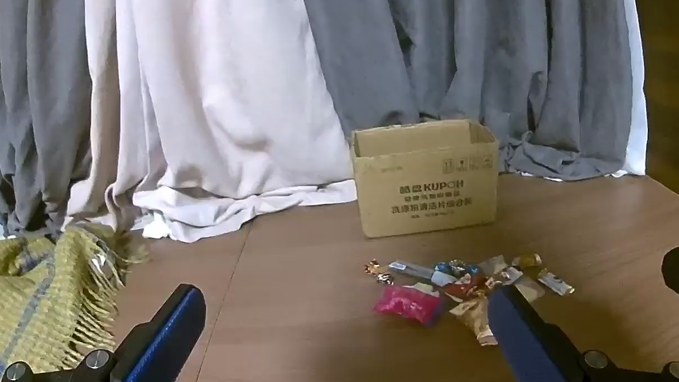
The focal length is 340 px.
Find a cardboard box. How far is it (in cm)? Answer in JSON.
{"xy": [426, 176], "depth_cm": 51.6}
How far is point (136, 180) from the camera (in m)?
0.644
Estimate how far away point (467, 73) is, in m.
0.567
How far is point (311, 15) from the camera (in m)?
0.596
